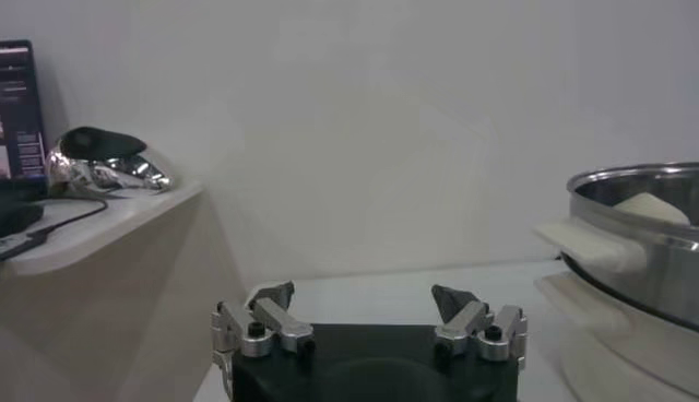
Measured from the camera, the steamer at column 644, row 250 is 271 mm away.
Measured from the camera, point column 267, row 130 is 631 mm away.
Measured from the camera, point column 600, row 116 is 614 mm away.
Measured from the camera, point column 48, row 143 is 634 mm away.
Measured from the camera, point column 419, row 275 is 669 mm away.
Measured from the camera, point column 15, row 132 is 592 mm away.
